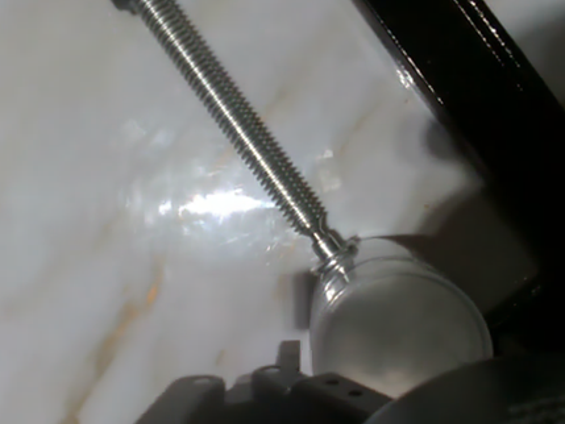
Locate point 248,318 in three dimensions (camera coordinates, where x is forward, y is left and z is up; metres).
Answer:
(0.294, 0.017, -0.052)

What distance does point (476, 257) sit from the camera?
28.4 cm

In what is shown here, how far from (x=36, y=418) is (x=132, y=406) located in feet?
0.159

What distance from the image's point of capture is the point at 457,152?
282 mm

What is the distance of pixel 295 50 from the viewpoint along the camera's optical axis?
283mm

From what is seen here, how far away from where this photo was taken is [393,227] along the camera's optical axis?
285mm

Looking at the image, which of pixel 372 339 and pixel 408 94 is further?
pixel 408 94

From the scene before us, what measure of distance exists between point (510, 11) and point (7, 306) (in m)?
0.279

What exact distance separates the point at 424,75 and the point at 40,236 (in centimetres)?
19.8

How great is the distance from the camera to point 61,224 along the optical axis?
0.294 m

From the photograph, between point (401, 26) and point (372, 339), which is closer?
point (372, 339)

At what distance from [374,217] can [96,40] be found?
158 millimetres

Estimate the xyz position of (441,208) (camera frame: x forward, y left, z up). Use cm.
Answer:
(28.4, -7.7, 0.2)

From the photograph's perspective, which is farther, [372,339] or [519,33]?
[519,33]

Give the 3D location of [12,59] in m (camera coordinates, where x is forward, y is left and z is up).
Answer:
(0.289, 0.129, 0.073)

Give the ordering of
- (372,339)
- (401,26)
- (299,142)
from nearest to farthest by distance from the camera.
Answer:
(372,339), (401,26), (299,142)

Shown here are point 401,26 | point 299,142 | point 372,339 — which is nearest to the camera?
point 372,339

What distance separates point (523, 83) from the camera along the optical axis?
0.863 feet

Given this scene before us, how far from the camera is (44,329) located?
298 mm

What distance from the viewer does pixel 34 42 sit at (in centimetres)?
28.8

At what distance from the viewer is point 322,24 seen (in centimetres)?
28.2

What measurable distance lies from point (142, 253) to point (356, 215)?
0.106 meters

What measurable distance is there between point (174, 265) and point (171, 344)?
0.039 m
